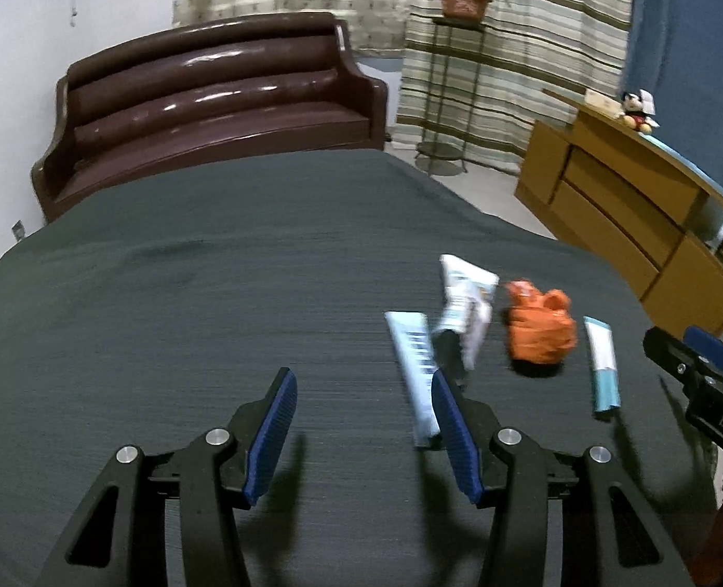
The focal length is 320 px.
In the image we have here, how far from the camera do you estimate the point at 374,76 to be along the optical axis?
5.827 ft

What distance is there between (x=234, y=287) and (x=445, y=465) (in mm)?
171

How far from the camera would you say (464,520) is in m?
0.11

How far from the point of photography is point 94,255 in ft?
0.75

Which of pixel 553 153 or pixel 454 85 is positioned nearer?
pixel 553 153

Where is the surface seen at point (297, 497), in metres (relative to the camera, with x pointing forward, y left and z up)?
(0.118, 0.028, -0.090)

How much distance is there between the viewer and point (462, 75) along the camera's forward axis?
149.3cm

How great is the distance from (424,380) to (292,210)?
22.3 centimetres

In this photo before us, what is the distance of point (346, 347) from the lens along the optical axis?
179mm

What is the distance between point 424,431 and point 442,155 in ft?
5.89

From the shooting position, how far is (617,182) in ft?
2.92

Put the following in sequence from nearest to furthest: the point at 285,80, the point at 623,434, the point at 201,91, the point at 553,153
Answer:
the point at 623,434
the point at 553,153
the point at 201,91
the point at 285,80

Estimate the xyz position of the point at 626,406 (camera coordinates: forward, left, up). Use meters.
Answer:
(0.147, -0.174, -0.074)

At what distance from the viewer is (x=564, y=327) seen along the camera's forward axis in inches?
6.17

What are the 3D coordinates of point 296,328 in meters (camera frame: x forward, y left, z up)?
(0.187, 0.039, -0.021)

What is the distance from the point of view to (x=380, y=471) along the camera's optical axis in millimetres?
130

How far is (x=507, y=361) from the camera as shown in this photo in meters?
0.18

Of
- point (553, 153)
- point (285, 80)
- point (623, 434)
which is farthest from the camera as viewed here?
point (285, 80)

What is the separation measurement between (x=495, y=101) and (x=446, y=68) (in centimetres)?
35.1

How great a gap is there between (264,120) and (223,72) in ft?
1.58

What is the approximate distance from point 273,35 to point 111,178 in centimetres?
121.9

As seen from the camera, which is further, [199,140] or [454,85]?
[454,85]

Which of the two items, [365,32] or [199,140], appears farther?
[365,32]
